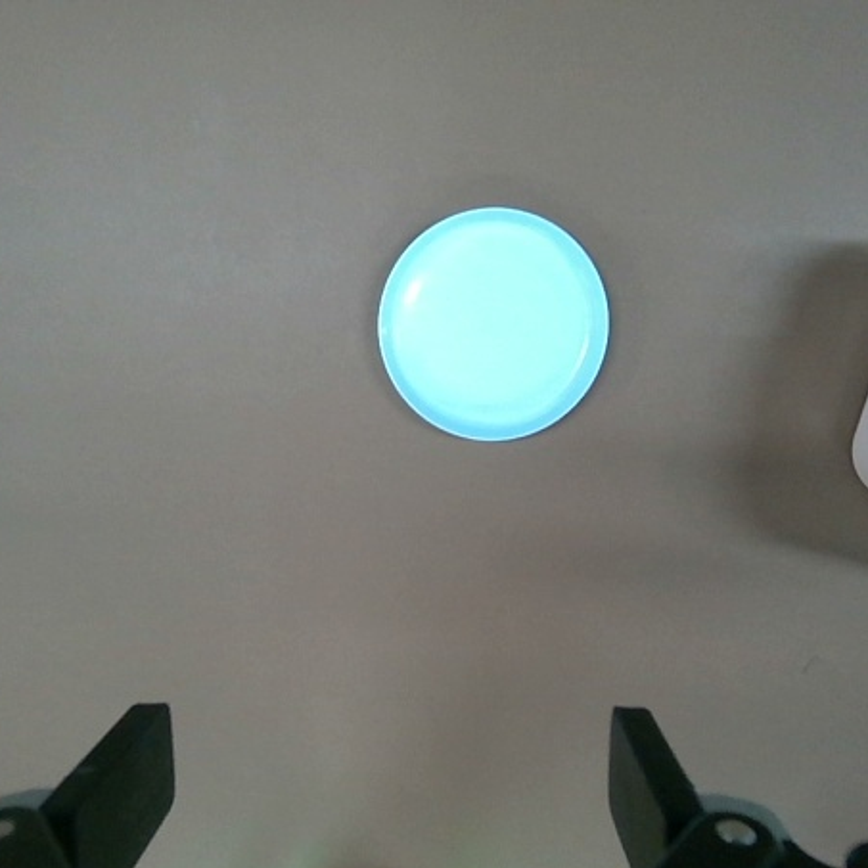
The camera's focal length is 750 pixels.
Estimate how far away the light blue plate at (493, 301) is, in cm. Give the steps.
True size ≈ 18.5 cm
Edge pixels: (493, 207), (493, 439)
Size in pixels = 439 − 207 = 232 px
Depth = focal length × true size ÷ size in pixels = 750 × 18.5 ÷ 232 = 59.8 cm
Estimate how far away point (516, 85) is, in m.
0.584
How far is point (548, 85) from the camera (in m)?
0.583
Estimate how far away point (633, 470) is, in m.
0.634
